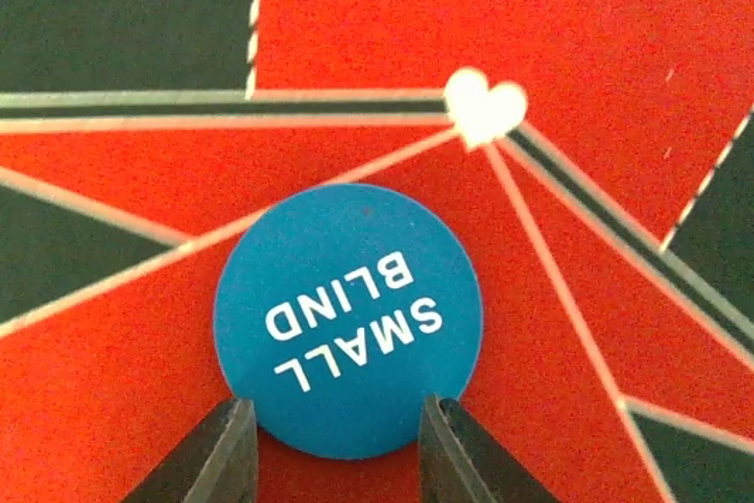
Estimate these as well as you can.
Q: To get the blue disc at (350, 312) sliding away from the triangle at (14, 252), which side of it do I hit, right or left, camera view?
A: left
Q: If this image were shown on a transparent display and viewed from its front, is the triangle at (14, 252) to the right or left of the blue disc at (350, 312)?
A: left
